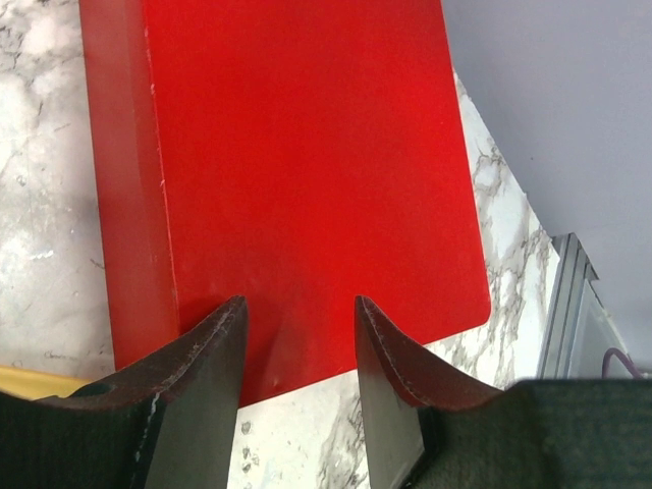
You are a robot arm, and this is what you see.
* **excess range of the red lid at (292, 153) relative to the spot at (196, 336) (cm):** 7.3
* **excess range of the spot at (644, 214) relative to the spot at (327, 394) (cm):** 24.0
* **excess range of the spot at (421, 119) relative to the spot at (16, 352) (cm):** 8.4
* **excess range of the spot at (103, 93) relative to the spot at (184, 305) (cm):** 3.8
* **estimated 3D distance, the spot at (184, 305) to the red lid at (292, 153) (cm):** 7.5
